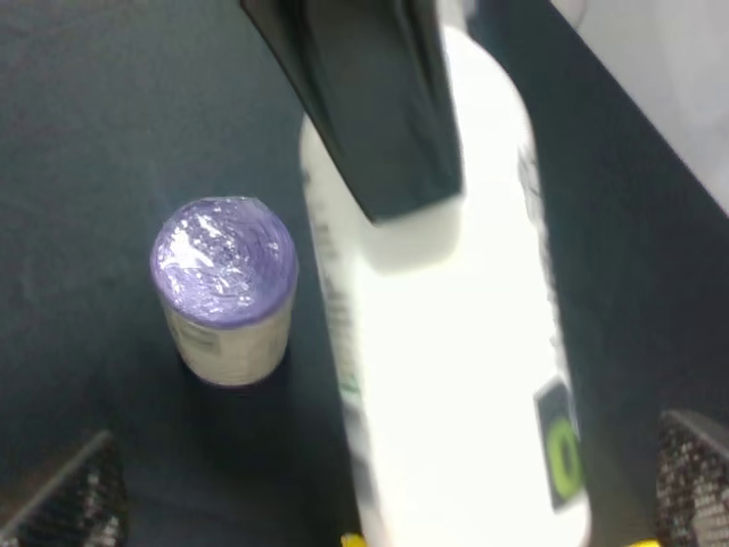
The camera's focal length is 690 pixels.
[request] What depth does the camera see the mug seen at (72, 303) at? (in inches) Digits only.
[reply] Mug not visible.
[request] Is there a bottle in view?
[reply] Yes.
